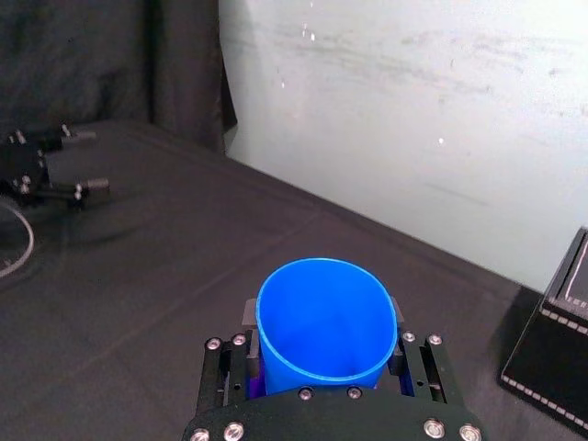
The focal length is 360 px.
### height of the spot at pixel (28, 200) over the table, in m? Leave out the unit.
0.084

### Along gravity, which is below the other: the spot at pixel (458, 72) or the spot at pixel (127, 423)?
spot at pixel (127, 423)

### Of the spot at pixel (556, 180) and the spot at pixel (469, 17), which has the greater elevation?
spot at pixel (469, 17)

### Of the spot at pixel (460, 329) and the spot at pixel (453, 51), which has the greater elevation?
spot at pixel (453, 51)

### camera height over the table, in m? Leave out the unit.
0.256

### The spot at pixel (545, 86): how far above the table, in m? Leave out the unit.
0.161

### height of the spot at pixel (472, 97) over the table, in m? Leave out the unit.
0.126

